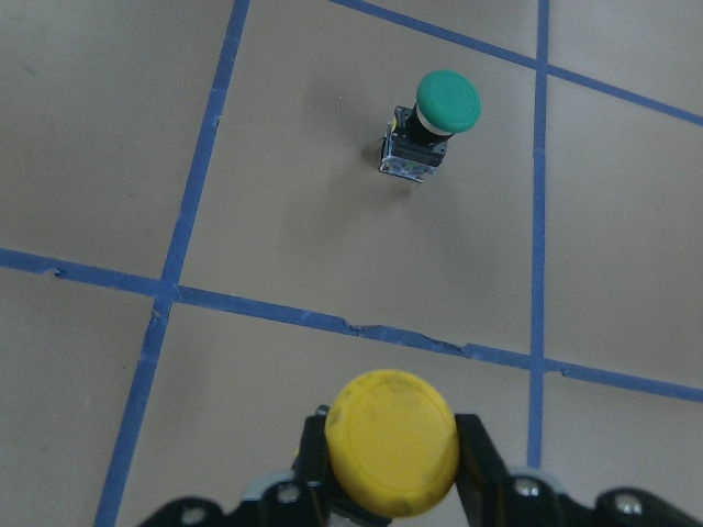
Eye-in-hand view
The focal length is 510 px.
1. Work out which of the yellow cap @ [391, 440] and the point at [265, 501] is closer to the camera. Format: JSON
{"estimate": "point at [265, 501]"}
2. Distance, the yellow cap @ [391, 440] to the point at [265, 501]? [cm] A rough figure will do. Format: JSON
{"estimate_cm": 4}
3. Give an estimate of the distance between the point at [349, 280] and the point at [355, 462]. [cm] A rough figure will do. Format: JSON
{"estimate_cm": 19}
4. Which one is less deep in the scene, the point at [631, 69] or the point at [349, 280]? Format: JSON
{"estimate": "point at [349, 280]"}
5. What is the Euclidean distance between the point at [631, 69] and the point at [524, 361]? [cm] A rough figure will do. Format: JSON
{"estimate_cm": 28}
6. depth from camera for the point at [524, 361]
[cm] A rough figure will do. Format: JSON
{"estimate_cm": 34}
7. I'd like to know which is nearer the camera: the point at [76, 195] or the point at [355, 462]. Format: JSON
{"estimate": "point at [355, 462]"}
